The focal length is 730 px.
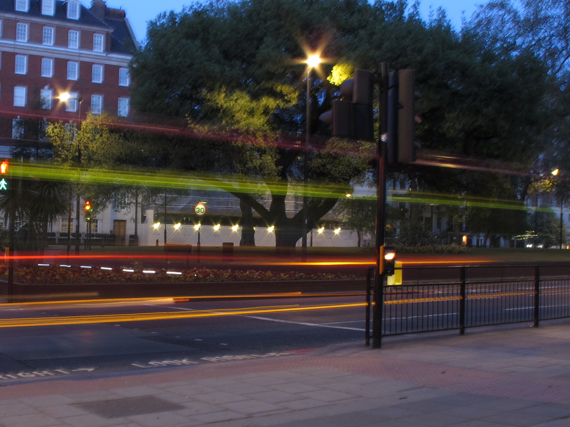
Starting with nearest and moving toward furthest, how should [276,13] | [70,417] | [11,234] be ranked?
[70,417] → [11,234] → [276,13]

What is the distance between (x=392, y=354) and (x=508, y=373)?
1.93 metres

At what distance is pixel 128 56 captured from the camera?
228ft

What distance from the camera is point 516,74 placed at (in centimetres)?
2916

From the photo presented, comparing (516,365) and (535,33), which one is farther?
(535,33)

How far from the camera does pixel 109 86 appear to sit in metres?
69.4

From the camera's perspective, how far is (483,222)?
47.0 metres

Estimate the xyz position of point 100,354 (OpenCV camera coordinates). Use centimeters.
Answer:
(-285, 217, 1096)

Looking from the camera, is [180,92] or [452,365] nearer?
[452,365]

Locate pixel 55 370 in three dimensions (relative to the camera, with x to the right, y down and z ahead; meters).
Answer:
(-3.10, 2.11, 9.51)

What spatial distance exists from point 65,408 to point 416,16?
2655cm

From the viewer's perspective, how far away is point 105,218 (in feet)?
214

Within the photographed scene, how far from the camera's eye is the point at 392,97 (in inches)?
438

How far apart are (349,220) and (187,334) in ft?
88.1

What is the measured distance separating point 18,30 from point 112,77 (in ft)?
31.2

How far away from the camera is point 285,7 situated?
90.0 feet

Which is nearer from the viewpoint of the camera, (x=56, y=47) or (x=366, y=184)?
(x=366, y=184)

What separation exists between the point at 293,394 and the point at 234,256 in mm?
23005

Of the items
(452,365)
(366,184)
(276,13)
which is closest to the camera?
(452,365)

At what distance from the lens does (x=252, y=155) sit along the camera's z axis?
89.5ft

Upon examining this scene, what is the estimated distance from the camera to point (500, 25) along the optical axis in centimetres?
4358

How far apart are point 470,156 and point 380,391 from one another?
2413 cm

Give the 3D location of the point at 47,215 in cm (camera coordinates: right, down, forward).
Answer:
(-790, 6, 2370)
